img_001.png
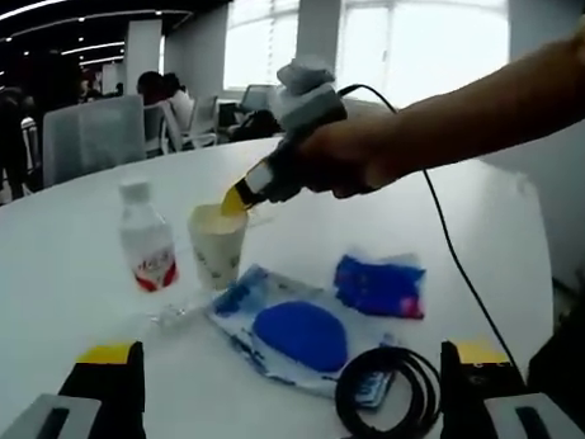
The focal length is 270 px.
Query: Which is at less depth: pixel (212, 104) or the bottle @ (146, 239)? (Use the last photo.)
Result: bottle @ (146, 239)
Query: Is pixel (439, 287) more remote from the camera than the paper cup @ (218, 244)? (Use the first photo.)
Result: Yes
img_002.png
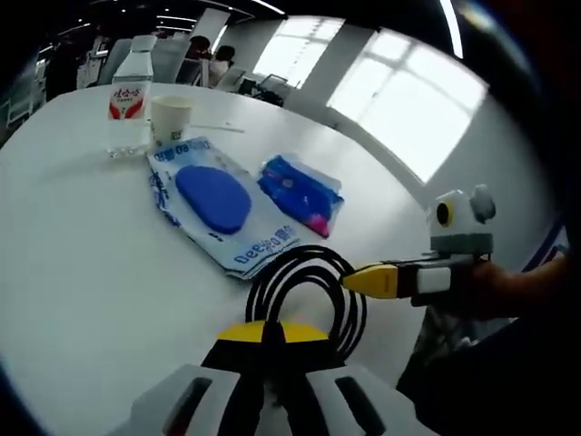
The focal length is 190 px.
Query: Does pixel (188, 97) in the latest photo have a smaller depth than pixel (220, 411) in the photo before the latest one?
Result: No
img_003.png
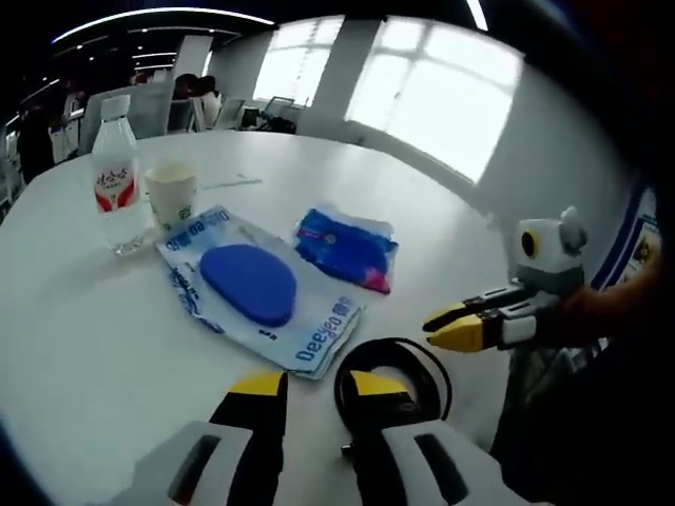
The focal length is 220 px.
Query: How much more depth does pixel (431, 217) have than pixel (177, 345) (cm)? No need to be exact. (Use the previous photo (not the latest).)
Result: 3
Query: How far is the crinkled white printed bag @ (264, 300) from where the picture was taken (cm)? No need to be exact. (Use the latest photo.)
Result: 19
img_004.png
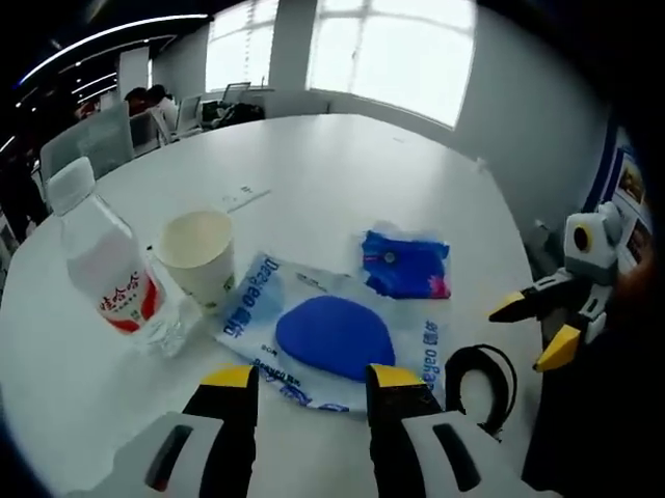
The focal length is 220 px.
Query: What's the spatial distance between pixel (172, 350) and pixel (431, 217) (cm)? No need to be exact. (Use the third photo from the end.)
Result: 26
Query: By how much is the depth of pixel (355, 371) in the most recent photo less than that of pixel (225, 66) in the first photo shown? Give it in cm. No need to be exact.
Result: 419
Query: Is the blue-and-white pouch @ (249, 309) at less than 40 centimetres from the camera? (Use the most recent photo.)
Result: Yes
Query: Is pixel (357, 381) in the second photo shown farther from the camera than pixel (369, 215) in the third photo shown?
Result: No
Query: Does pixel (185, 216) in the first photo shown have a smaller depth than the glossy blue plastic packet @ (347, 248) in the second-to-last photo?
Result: No
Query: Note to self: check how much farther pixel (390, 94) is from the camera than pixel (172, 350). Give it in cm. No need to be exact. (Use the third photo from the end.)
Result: 167
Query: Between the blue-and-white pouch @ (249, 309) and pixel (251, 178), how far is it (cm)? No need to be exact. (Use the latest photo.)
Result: 31
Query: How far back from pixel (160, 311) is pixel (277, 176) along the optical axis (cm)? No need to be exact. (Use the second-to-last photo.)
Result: 27
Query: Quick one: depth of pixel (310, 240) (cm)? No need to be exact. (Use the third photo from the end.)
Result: 26
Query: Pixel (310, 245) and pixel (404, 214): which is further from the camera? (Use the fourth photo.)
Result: pixel (404, 214)
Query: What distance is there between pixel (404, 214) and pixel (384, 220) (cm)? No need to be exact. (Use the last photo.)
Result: 5
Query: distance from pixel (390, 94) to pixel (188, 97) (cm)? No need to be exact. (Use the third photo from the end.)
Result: 260
